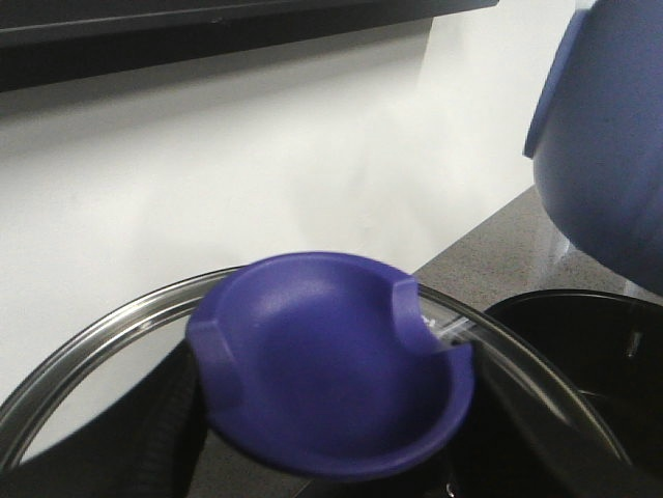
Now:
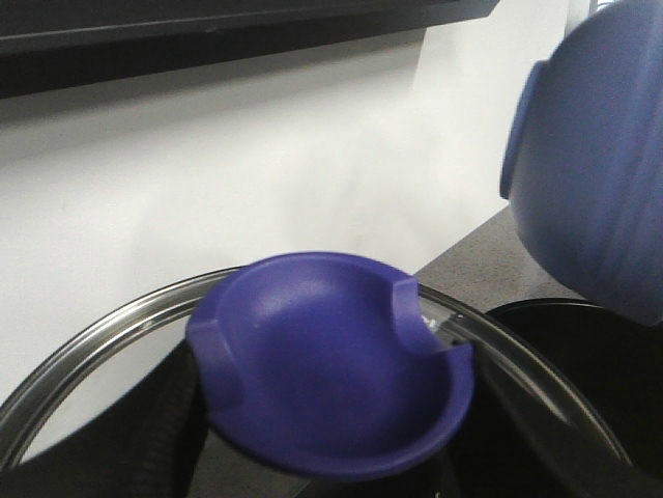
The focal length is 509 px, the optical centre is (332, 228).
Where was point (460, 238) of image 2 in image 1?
[468, 230]
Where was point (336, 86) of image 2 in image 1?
[341, 77]
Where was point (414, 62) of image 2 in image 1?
[421, 53]
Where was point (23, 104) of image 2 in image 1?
[28, 98]
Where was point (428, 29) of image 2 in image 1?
[434, 19]
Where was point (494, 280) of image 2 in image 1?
[503, 272]
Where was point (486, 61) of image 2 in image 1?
[494, 51]
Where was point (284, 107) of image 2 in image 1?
[289, 99]
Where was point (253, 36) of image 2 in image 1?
[257, 27]
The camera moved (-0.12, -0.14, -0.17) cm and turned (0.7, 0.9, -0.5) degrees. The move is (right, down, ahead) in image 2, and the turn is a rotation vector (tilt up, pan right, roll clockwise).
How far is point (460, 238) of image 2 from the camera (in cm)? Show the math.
Match in image 1: (468, 230)
Lens distortion: small
Without the rotation = (468, 230) rotated by (-0.7, -0.9, 0.5) degrees = (459, 237)
Disparity in x = 459 - 460 = -1 px, too small to triangulate
Depth ~ 70.3 cm
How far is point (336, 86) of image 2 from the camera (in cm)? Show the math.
Match in image 1: (341, 77)
Lens distortion: small
Without the rotation = (341, 77) rotated by (-0.7, -0.9, 0.5) degrees = (334, 84)
Disparity in x = 334 - 336 = -2 px, too small to triangulate
Depth ~ 42.7 cm
